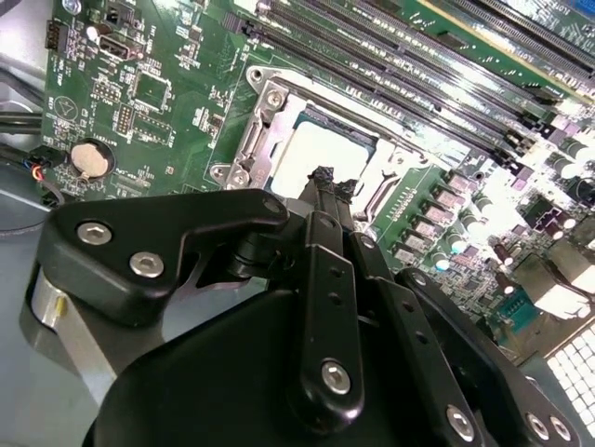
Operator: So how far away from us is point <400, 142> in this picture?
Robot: 18.5 cm
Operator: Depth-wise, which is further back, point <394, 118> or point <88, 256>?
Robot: point <394, 118>
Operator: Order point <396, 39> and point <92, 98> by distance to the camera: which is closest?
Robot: point <396, 39>
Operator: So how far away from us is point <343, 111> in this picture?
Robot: 18.0 cm
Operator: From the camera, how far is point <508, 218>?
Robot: 20.5 cm
